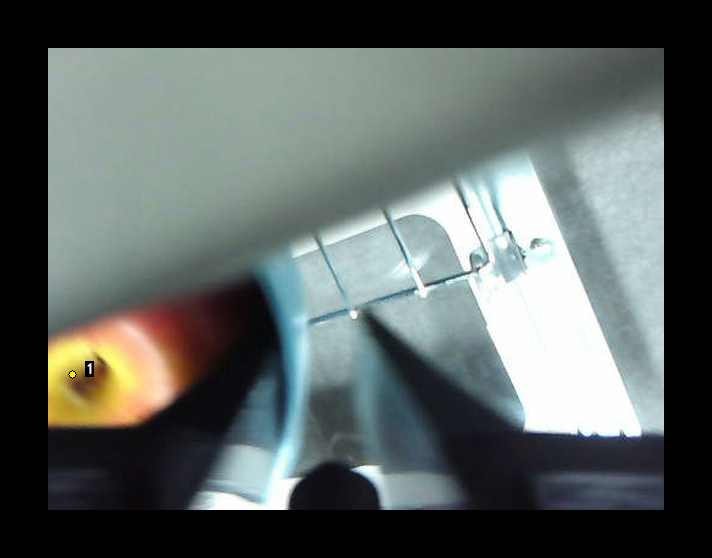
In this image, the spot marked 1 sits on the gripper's left.
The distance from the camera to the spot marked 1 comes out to 9.5 cm.
